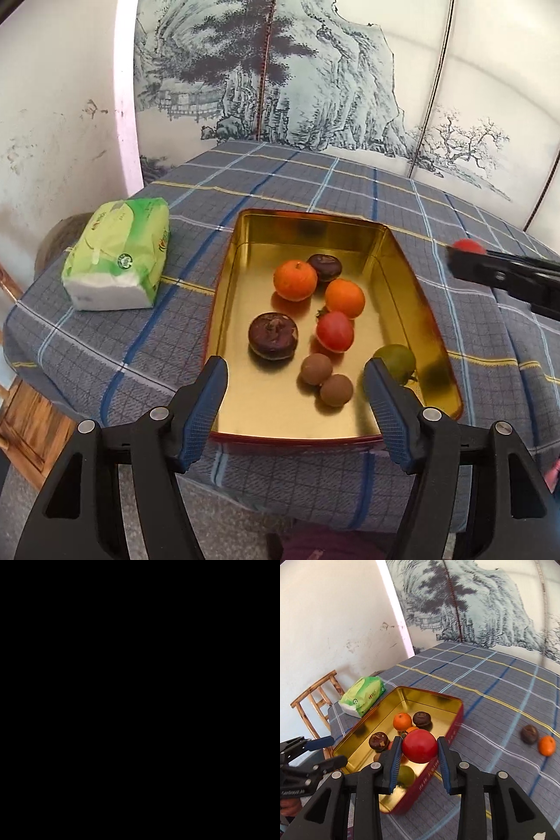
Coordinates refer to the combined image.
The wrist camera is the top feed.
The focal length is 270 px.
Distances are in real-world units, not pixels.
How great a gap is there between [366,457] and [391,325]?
0.442ft

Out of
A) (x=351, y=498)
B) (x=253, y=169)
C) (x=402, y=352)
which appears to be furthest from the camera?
(x=253, y=169)

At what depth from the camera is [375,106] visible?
2.004ft

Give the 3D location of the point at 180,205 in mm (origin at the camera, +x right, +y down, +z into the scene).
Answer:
(-158, -119, 386)

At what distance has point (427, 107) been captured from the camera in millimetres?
564

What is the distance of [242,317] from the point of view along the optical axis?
0.24m

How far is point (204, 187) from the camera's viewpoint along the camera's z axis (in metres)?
0.44

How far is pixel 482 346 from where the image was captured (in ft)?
0.77

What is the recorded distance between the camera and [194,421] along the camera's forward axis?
7.3cm

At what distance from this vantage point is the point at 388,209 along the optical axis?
44.2 centimetres

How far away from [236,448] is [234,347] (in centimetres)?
8.6

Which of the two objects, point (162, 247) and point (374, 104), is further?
point (374, 104)

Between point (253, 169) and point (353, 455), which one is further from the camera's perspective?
point (253, 169)

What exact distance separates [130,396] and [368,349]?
20.9cm

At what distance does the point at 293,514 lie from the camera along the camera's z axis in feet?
0.41

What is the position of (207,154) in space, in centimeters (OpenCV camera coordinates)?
(-17.7, -30.7, 57.9)

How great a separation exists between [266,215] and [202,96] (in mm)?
687
